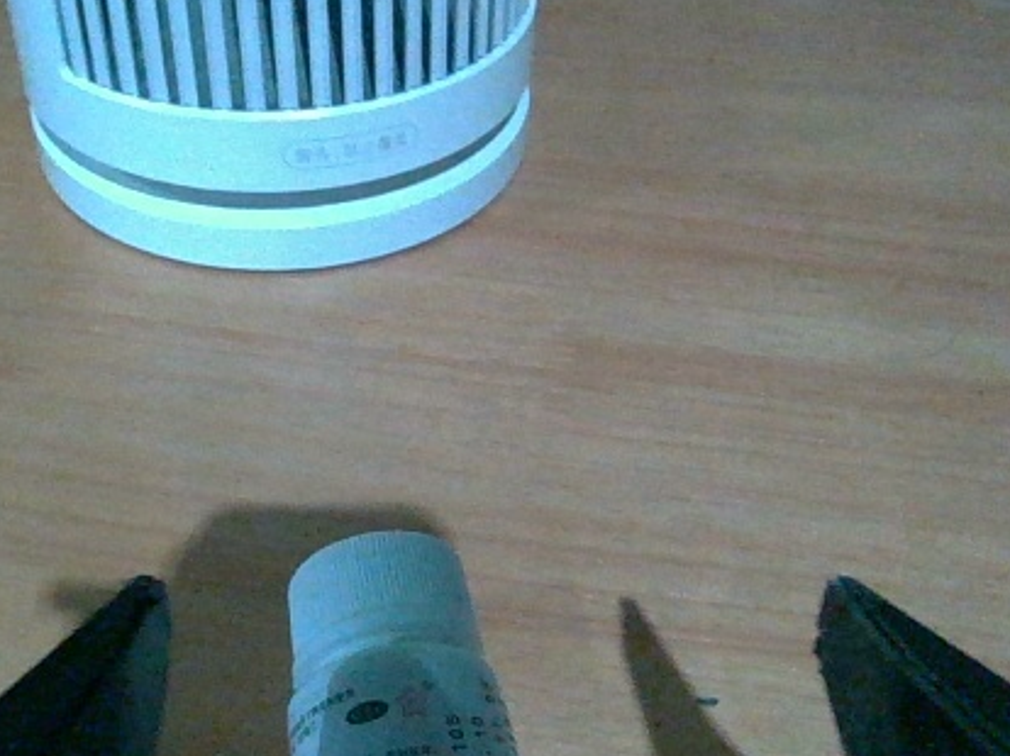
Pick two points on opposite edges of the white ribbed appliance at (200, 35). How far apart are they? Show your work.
Actual span ≈ 11.7 cm
Opposite edges: (15, 35), (533, 35)
Span in the image = 533 - 15 = 518 px
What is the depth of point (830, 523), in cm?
17.7
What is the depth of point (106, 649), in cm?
8.6
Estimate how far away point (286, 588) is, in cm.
16.4
